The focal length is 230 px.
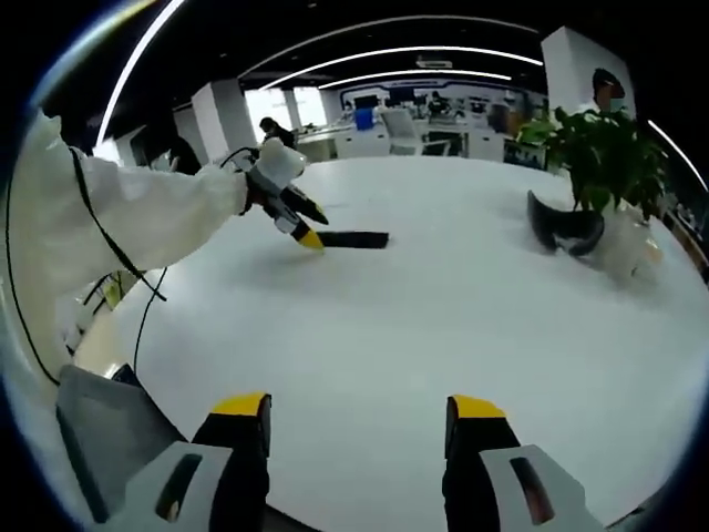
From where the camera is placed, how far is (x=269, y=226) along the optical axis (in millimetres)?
559

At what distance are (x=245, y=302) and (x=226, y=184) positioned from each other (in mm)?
187

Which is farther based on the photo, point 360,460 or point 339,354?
point 339,354

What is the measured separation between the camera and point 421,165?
0.776 meters

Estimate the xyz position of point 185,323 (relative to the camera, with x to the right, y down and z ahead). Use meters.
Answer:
(-0.305, 0.067, 0.335)

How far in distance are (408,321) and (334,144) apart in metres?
2.754

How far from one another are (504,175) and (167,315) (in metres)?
1.043

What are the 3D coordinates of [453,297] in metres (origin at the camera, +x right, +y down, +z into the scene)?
(0.126, 0.016, 0.284)

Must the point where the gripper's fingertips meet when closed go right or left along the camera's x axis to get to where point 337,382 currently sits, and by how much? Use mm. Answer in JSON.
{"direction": "left", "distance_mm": 31}

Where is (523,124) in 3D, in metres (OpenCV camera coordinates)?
(1.739, -1.673, 1.521)

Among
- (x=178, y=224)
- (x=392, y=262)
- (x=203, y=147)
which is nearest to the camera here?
(x=178, y=224)

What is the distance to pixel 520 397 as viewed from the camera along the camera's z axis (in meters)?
0.170

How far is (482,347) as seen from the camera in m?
0.223

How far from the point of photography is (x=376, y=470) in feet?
0.503

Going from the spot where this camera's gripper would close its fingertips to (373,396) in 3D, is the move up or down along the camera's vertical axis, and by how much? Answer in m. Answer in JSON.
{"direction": "down", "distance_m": 0.052}

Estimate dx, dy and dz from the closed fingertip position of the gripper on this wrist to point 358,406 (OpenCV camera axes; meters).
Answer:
(-0.009, 0.060, 0.076)

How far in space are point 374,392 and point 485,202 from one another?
50.4 centimetres

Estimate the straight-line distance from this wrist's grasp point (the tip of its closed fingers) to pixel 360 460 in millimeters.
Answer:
103

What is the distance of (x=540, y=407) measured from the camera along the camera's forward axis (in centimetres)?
15.4

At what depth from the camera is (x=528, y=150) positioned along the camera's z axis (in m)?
1.899

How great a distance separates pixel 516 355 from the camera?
20.5 centimetres

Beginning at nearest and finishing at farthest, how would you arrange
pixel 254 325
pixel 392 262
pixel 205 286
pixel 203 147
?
pixel 254 325, pixel 392 262, pixel 205 286, pixel 203 147

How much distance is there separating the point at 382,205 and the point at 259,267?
31.1 cm

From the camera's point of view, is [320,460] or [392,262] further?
[392,262]

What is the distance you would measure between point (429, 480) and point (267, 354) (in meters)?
0.227

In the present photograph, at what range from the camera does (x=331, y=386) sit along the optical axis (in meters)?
0.224

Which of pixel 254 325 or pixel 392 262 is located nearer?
pixel 254 325
